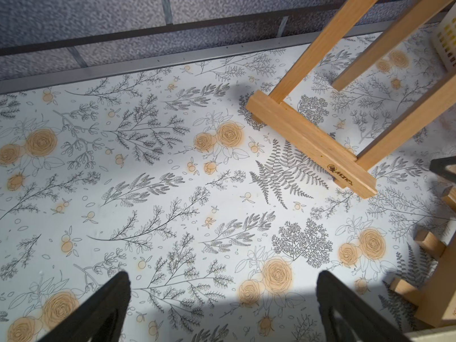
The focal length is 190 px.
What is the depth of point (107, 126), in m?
0.279
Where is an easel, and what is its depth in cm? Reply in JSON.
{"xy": [348, 166], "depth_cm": 24.1}
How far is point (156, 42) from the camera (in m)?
0.319
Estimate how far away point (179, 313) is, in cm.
23.1
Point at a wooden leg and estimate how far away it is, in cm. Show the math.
Location: (430, 109)
Edge pixels: (422, 96), (439, 114)
Span in pixels = √((439 − 422)² + (114 − 96)²) = 25 px
True span ≈ 2.3 cm
Depth = focal length × true span / span in pixels = 190 × 2.3 / 25 = 17.5 cm
